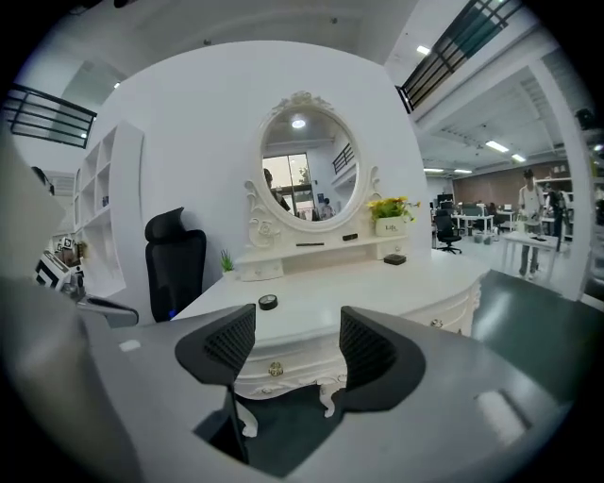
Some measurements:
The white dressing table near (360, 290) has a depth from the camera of 36 cm.
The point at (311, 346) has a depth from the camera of 25 cm.
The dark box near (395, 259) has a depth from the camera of 47 cm.
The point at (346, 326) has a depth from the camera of 8 cm.
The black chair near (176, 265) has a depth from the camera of 61 cm.
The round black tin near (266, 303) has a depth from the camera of 33 cm.
